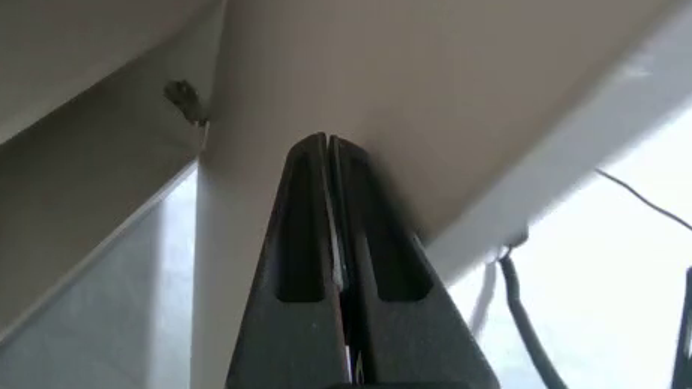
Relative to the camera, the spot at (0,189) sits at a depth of 20.5 in.
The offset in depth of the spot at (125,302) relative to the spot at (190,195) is -3.9 in.
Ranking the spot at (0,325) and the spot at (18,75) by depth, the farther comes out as the spot at (0,325).
